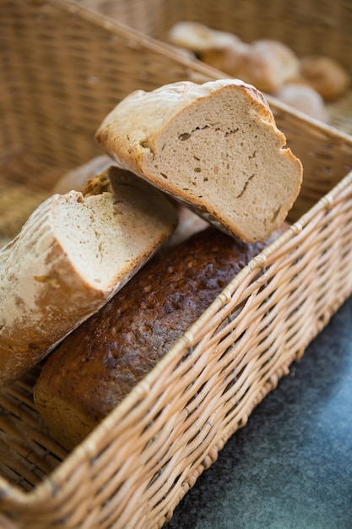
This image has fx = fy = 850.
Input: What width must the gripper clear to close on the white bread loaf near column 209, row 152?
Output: approximately 10.1 centimetres
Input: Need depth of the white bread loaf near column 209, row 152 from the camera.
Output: approximately 63.5 centimetres
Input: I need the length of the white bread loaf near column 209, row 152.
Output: approximately 15.1 centimetres
